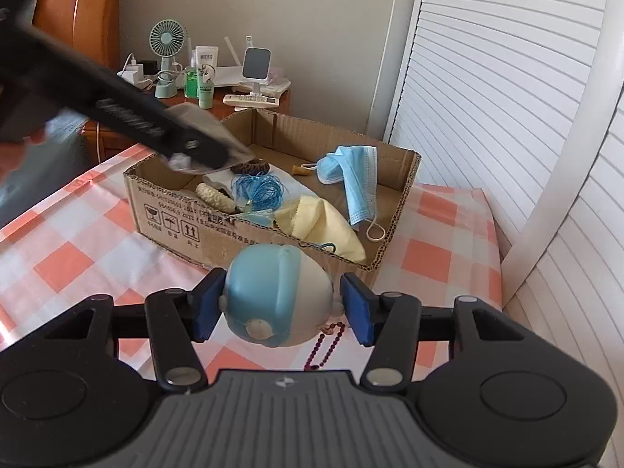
**Question:** Judging by the image, how wide do you think the round blue-and-white plush toy @ column 277, row 300 is?
**Answer:** About 4.0 cm, judging by the image.

**Question:** What's the spatial distance between the round blue-and-white plush toy @ column 277, row 300 and the cardboard box @ column 170, row 216?
**Answer:** About 22.3 cm.

